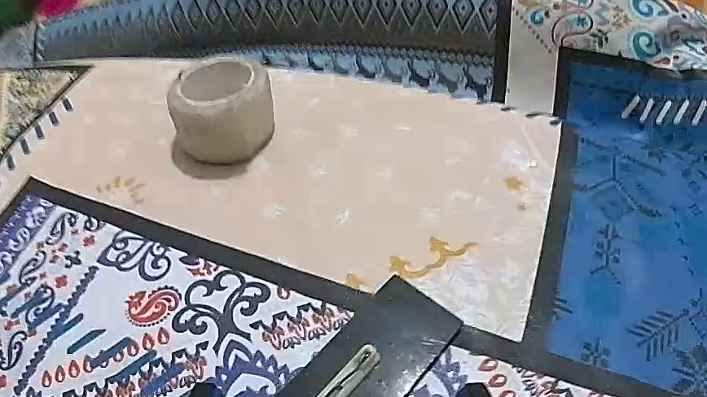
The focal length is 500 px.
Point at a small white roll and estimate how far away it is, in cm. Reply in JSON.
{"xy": [221, 100], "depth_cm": 15.0}
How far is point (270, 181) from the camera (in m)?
0.162
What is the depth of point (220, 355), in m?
0.130
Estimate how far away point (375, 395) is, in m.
0.121
